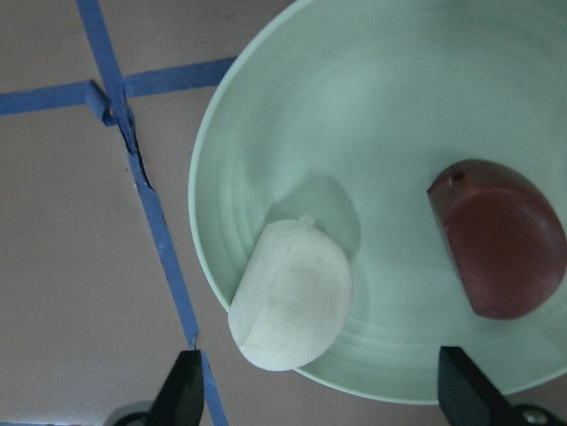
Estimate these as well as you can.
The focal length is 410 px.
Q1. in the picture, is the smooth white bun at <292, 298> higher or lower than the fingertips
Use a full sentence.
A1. In the picture, the smooth white bun at <292, 298> appears higher than the fingertips.

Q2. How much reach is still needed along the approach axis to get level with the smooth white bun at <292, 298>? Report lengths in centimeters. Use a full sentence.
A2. Depth-wise, along the approach, the smooth white bun at <292, 298> lies in front of the fingers by 0.8cm.

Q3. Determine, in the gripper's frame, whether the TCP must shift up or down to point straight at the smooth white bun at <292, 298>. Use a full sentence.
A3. In the gripper's own frame, pointing straight at the smooth white bun at <292, 298> requires the gripper to move up.

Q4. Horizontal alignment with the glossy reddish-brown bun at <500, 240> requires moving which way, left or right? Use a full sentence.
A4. Relative to the end effector, the glossy reddish-brown bun at <500, 240> falls on the right.

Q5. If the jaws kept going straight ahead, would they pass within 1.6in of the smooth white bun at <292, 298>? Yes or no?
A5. yes

